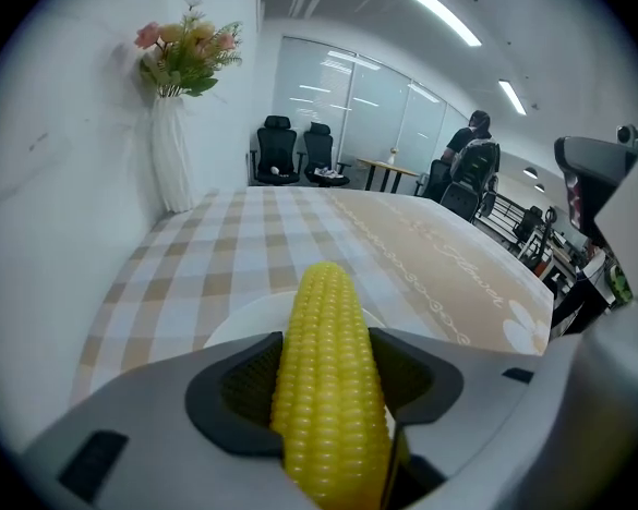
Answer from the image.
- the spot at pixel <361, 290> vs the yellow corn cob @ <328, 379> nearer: the yellow corn cob @ <328, 379>
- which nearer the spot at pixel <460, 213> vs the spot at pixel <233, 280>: the spot at pixel <233, 280>
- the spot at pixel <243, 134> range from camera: 125.4 cm
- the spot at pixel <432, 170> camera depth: 154.5 cm
